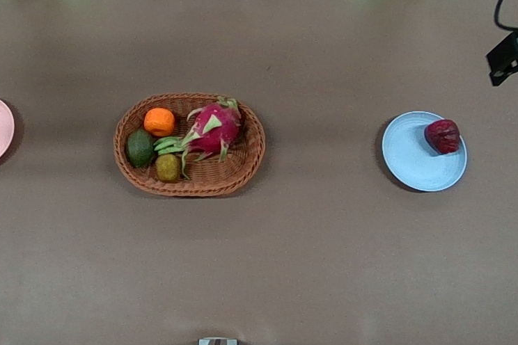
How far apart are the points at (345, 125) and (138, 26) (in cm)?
60.7
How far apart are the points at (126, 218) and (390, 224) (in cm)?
60.8
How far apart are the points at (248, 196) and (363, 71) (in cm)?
44.7
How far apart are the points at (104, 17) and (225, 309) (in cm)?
81.8
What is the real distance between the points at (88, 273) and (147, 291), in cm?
14.0
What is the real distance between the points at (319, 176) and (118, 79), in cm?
56.3
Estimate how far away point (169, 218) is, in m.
1.063
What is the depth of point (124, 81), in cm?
118.9
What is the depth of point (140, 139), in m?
1.048
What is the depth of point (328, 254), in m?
1.030
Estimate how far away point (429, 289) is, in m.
1.002
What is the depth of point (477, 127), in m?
1.129
